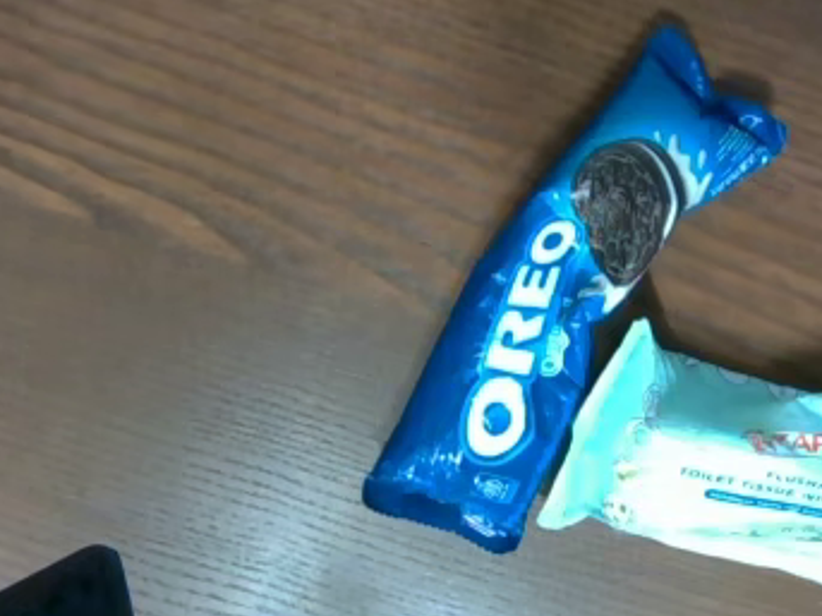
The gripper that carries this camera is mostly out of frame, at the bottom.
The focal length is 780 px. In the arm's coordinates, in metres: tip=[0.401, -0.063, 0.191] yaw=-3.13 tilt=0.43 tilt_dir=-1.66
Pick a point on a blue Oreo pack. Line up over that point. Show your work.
Blue Oreo pack: at (677, 140)
Going straight down, the gripper lands at: (470, 400)
Offset right in the picture ≈ 0.068 m
Offset up in the picture ≈ 0.089 m
Picture right, in the arm's axes = (cos(yaw), sin(yaw)) = (cos(-3.13), sin(-3.13)) = (-1.000, -0.012)
Picture up, in the arm's axes = (-sin(yaw), cos(yaw)) = (0.012, -1.000)
Move = offset right · picture right + offset up · picture up = 0.068 · (-1.000, -0.012) + 0.089 · (0.012, -1.000) = (-0.067, -0.090) m
Target = tip + move = (0.401, -0.063) + (-0.067, -0.090) = (0.334, -0.153) m
Distance to move = √((-0.067)² + (-0.090)²) = 0.112 m
Already lined up (within 0.02 m)? 0.112 ≥ 0.02, so no
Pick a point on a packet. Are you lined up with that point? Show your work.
Packet: at (736, 468)
Going straight down, the gripper lands at: (470, 400)
Offset right in the picture ≈ 0.090 m
Offset up in the picture ≈ -0.021 m
Picture right, in the arm's axes = (cos(yaw), sin(yaw)) = (cos(-3.13), sin(-3.13)) = (-1.000, -0.012)
Picture up, in the arm's axes = (-sin(yaw), cos(yaw)) = (0.012, -1.000)
Move = offset right · picture right + offset up · picture up = 0.090 · (-1.000, -0.012) + (-0.021) · (0.012, -1.000) = (-0.090, 0.020) m
Target = tip + move = (0.401, -0.063) + (-0.090, 0.020) = (0.311, -0.043) m
Distance to move = √((-0.090)² + 0.020²) = 0.092 m
Lined up (within 0.02 m)? 0.092 ≥ 0.02, so no
